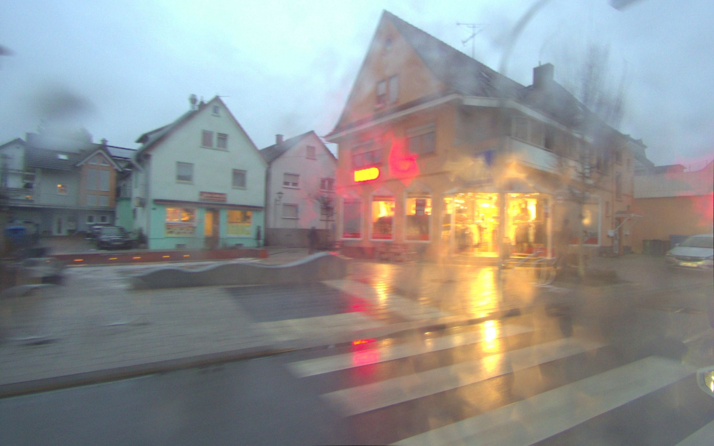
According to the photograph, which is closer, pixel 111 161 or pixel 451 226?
pixel 451 226

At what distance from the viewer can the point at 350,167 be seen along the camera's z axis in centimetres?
2224

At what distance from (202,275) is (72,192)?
38.2 m

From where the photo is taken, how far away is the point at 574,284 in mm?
9576

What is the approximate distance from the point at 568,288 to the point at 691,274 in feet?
25.9

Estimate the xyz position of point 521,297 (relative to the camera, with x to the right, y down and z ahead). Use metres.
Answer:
(3.49, 1.49, 7.90)

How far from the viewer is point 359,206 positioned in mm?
21481

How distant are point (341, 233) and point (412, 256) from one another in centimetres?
535

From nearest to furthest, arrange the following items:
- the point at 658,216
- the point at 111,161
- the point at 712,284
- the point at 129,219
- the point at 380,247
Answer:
1. the point at 712,284
2. the point at 380,247
3. the point at 658,216
4. the point at 129,219
5. the point at 111,161

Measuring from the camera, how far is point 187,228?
1032 inches

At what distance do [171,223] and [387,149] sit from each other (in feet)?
53.2

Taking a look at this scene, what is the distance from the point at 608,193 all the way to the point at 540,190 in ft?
34.3

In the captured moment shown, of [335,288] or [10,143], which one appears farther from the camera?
[10,143]

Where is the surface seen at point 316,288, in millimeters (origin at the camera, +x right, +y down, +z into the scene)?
(-1140, 1595, 9591)

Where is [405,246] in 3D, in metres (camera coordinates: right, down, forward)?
(2.33, 1.05, 18.67)

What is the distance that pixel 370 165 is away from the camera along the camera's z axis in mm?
20563

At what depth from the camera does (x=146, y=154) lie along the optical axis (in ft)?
82.5

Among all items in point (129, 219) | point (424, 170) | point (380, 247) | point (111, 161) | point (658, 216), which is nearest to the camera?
point (424, 170)

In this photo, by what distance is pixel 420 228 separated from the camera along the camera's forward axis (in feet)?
57.7

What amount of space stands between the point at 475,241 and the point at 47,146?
43387 millimetres

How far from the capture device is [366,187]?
69.6ft

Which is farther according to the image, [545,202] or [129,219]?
[129,219]

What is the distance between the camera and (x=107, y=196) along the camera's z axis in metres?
38.9
